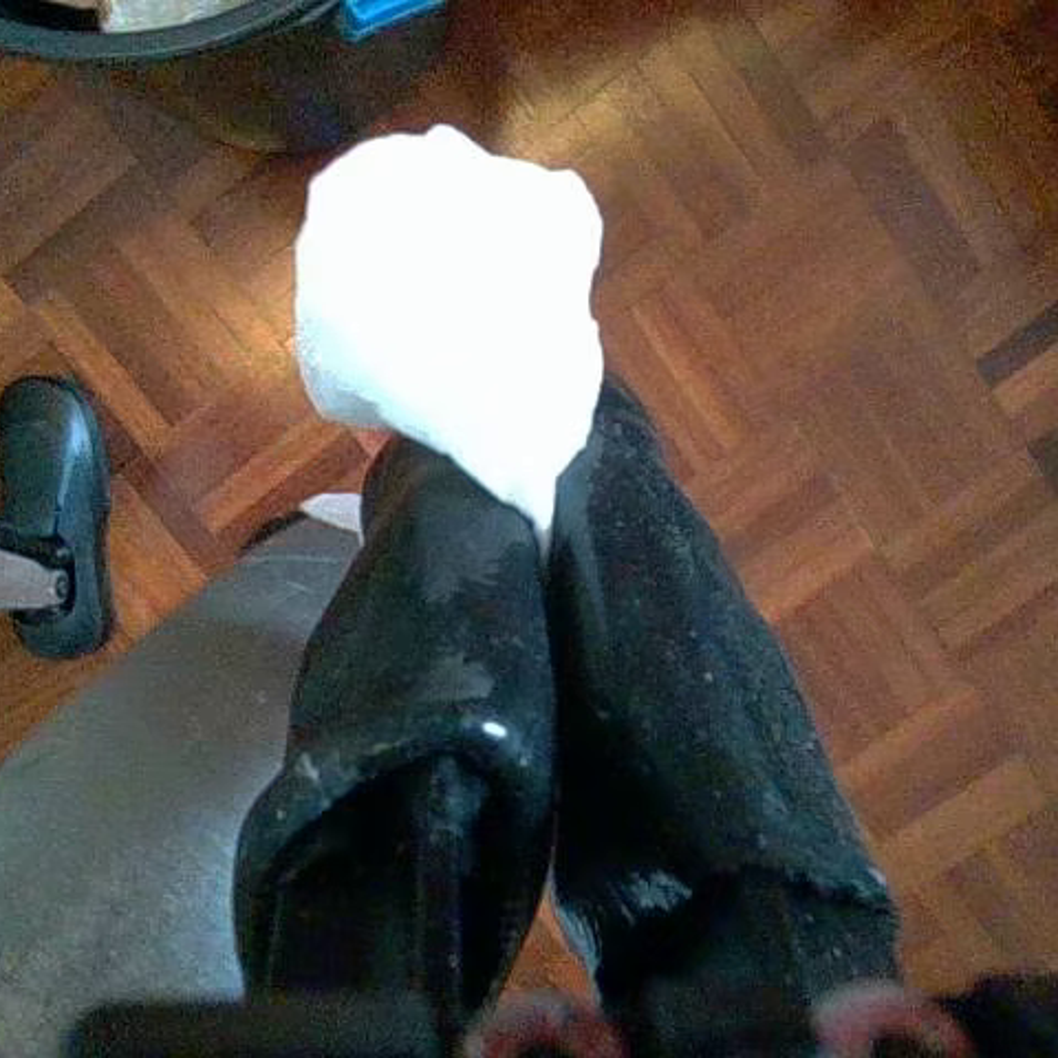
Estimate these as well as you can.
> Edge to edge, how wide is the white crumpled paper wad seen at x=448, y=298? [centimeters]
About 2.6 centimeters, judging by the image.
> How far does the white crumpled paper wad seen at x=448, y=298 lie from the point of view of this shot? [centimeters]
The camera is 6.6 centimeters from the white crumpled paper wad seen at x=448, y=298.
